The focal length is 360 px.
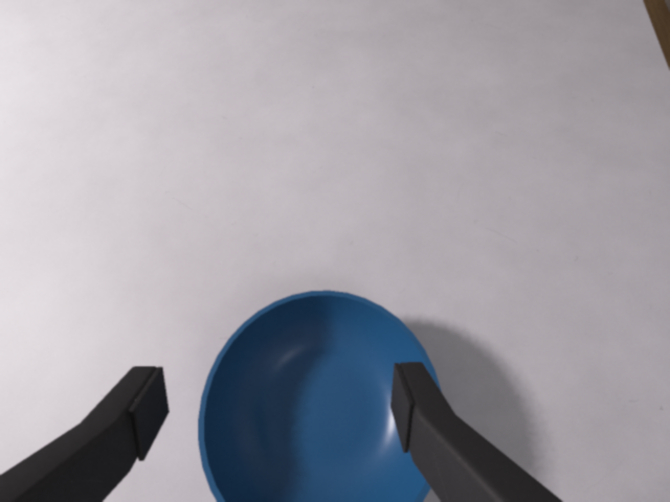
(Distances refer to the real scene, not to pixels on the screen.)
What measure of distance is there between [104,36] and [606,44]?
1.685 ft

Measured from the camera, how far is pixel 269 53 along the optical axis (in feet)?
1.182

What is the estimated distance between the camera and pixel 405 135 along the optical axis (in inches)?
11.68

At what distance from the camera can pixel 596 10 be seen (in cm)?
35.2

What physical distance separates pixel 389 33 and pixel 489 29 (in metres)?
0.097

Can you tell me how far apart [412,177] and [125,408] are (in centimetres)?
24.2

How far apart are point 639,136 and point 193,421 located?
0.378 metres

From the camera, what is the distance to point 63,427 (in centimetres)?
21.2

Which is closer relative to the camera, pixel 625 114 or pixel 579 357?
pixel 579 357

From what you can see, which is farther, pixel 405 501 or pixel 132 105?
pixel 132 105

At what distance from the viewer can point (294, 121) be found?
1.029ft

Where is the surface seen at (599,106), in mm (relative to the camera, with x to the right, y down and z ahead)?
(218, -120, 295)

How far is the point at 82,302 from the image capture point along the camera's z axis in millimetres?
249

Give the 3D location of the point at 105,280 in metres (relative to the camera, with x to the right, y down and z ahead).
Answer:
(-0.164, 0.021, 0.255)

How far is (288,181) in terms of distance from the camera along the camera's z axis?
28.4 centimetres

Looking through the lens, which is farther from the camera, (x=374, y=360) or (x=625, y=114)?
(x=625, y=114)

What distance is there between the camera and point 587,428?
7.55 inches

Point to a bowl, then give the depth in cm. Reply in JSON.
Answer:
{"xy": [310, 405], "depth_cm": 20.4}
